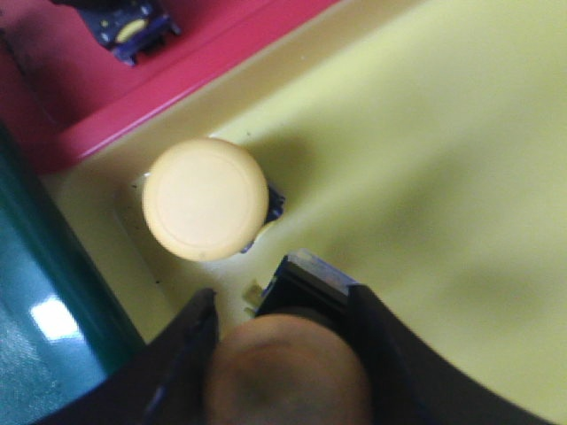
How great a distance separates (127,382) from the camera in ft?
0.236

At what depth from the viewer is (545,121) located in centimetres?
20.5

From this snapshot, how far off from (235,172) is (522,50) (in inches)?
6.23

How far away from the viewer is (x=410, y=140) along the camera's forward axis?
20.9 cm

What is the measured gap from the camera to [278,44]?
0.595 ft

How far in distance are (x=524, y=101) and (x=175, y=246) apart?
0.173m

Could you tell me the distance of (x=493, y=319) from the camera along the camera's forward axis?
20.8 cm

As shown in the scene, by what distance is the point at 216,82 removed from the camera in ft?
0.599

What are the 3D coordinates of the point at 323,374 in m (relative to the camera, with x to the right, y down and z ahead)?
(0.008, 0.034, 0.086)

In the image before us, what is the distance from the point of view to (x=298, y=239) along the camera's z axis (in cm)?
21.2

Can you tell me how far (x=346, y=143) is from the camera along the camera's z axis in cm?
21.0

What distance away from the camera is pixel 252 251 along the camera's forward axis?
0.213 m

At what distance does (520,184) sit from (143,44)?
183mm

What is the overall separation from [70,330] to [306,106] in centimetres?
13.7

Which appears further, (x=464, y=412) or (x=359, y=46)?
(x=359, y=46)

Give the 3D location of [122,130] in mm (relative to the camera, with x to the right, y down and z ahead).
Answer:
(-65, -30, 182)

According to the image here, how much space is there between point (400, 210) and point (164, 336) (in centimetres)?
14.8

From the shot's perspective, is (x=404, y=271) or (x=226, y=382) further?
(x=404, y=271)

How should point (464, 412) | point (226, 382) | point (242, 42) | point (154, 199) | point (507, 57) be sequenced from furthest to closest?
1. point (507, 57)
2. point (242, 42)
3. point (154, 199)
4. point (226, 382)
5. point (464, 412)

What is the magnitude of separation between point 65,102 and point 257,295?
0.449 ft

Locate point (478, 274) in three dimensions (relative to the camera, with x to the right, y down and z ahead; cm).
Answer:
(9.4, 3.4, 20.8)

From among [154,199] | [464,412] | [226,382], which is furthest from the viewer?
[154,199]

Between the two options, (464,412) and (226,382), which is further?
(226,382)
